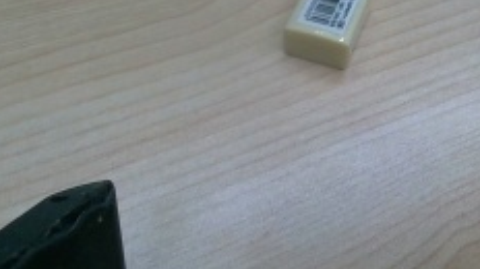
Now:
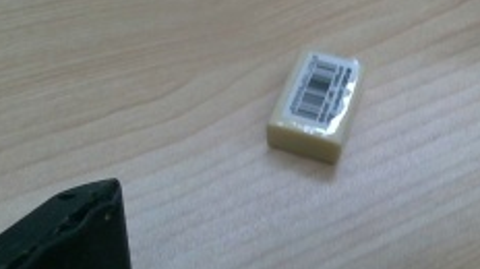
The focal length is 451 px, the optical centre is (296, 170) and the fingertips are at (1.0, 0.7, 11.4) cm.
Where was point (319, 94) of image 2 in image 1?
[331, 5]
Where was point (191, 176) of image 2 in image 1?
[215, 76]
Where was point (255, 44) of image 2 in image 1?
out of view
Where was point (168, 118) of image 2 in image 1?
[195, 30]
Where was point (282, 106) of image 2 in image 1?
[297, 14]
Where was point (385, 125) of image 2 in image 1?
[391, 39]
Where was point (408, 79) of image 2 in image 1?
[412, 3]
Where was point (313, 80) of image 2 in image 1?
out of view
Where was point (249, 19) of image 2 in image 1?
out of view
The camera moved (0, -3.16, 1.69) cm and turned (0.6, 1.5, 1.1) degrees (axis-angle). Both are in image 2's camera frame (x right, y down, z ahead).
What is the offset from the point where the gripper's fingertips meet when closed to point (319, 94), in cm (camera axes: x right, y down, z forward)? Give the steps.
In image 1: (331, 5)
Lens distortion: small
With the camera's turn undone = (331, 5) rotated by (-0.6, -1.5, -1.1) degrees = (316, 10)
Disparity in y = 10 − 94 = -84 px
Pixels from centre = 10 − 170 = -160 px
Depth = (focal length × move down − pixels from centre × move ahead) / disparity = (451 × (-3.16) − (-160) × 1.69) / (-84) = (-1425.16 − (-270.4)) / (-84) = -1154.76 / (-84) = 13.7 cm
Right of the camera = (x − centre x) × depth / focal length = (319 − 296) × 13.7 / 451 = 0.7 cm
Down from the camera = (y − centre y) × depth / focal length = (94 − 170) × 13.7 / 451 = -2.3 cm
From the fingertips = (right, down, depth) − fingertips = (0.7, -2.3, 13.7) − (1.0, 0.7, 11.4) = (-0.3, -3.0, 2.3) cm
Between the fingers? no
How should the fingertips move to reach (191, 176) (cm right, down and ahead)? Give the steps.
In image 1: (215, 76)
Lens distortion: small
With the camera's turn undone = (215, 76) rotated by (-0.6, -1.5, -1.1) degrees = (201, 82)
Disparity in y = 82 − 176 = -94 px
Pixels from centre = 82 − 170 = -88 px
Depth = (focal length × move down − pixels from centre × move ahead) / disparity = (451 × (-3.16) − (-88) × 1.69) / (-94) = (-1425.16 − (-148.72)) / (-94) = -1276.44 / (-94) = 13.6 cm
Right of the camera = (x − centre x) × depth / focal length = (191 − 296) × 13.6 / 451 = -3.2 cm
Down from the camera = (y − centre y) × depth / focal length = (176 − 170) × 13.6 / 451 = 0.2 cm
From the fingertips = (right, down, depth) − fingertips = (-3.2, 0.2, 13.6) − (1.0, 0.7, 11.4) = (-4.2, -0.5, 2.2) cm
Between the fingers? no
